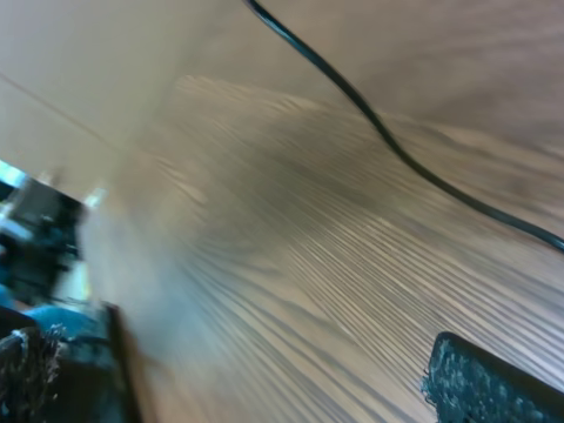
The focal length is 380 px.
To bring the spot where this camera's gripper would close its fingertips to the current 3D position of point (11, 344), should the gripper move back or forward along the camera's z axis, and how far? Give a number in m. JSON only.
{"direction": "back", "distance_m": 0.019}

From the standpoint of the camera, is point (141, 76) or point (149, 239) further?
point (141, 76)

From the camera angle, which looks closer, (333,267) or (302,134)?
(333,267)

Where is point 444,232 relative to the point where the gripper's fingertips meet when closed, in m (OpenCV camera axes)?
(0.111, -0.021, 0.157)

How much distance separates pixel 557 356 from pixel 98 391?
379mm

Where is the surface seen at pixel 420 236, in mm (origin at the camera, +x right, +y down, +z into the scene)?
(90, 17, 261)

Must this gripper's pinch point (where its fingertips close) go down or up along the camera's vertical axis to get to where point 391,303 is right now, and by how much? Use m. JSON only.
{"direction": "down", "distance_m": 0.025}

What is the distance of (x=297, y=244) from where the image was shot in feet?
1.093

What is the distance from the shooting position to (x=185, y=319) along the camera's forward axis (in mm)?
393

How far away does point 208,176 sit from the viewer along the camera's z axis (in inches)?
20.05

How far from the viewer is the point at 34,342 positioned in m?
0.084

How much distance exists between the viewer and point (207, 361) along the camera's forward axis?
340mm

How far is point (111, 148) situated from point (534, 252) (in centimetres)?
81.0

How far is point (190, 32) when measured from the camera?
0.827 meters

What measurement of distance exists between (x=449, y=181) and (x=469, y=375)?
205 mm

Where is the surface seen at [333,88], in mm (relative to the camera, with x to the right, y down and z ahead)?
(53, -130, 408)

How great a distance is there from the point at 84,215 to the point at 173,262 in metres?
0.502

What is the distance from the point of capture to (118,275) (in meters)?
0.558

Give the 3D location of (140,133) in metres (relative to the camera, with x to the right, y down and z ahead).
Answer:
(-0.321, -0.177, 0.839)

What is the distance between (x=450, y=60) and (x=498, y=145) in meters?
0.101

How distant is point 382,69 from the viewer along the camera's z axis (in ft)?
1.214

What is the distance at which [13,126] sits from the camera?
69.3cm

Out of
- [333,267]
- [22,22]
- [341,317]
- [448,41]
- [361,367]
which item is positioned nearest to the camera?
[361,367]

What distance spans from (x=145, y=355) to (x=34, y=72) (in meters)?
0.597

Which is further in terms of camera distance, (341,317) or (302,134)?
(302,134)

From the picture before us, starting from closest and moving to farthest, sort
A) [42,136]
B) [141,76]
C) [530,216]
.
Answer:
1. [530,216]
2. [42,136]
3. [141,76]

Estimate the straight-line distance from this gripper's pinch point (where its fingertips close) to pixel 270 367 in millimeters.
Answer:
213
